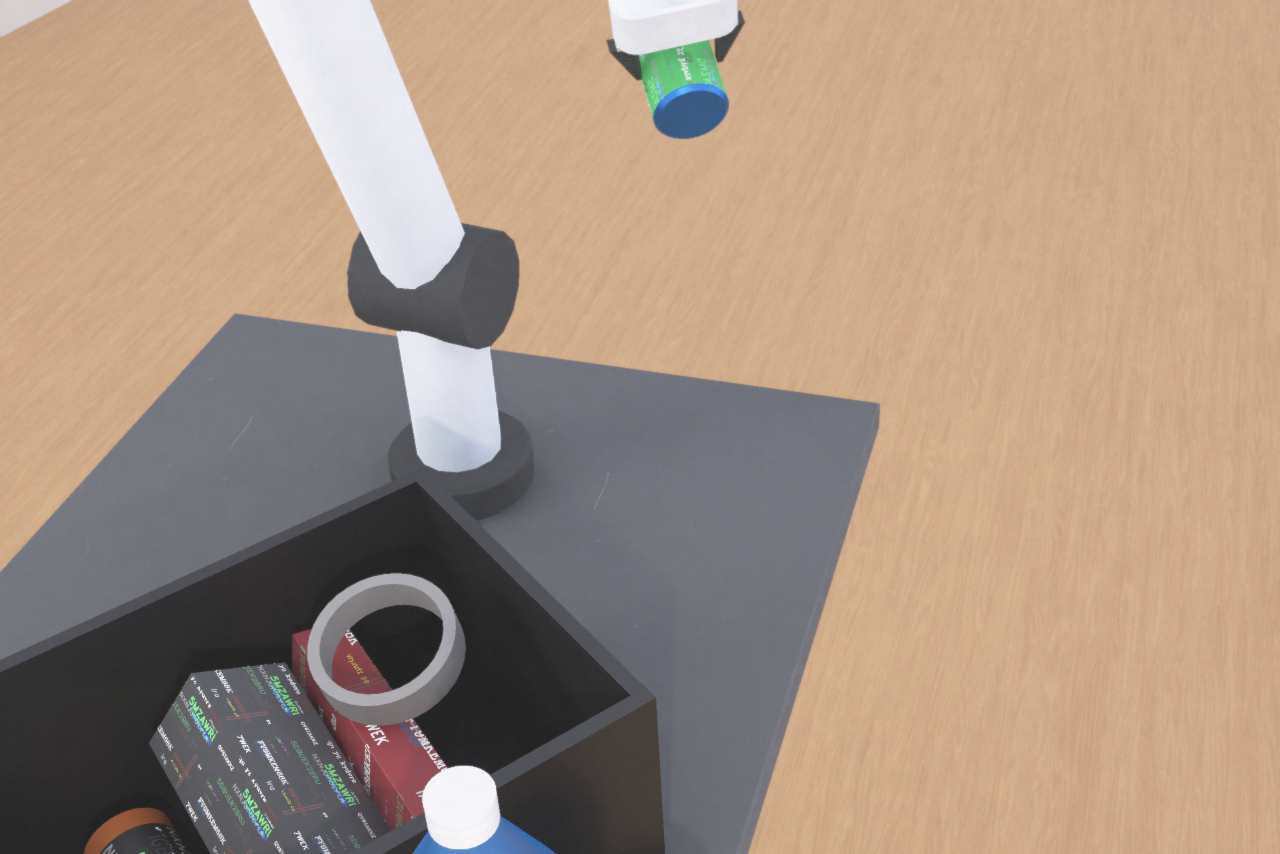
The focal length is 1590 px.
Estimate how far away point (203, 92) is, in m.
3.996
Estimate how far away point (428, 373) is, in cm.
120.5
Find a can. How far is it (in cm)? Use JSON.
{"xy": [684, 90], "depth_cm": 148.4}
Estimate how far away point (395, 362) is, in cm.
144.8
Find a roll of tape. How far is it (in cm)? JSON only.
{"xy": [363, 604], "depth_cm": 98.4}
